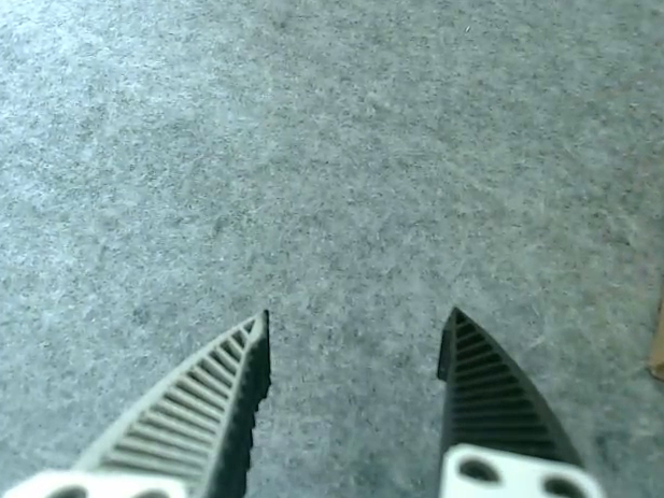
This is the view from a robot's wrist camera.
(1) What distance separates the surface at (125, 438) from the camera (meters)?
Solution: 0.087 meters
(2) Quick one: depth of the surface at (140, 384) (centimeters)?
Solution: 16.0 centimeters
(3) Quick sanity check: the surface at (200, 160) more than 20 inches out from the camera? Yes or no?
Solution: no
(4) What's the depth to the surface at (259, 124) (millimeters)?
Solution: 192 millimeters
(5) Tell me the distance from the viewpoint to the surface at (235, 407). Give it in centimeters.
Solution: 9.6 centimeters
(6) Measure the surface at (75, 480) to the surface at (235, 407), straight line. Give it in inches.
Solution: 1.2 inches
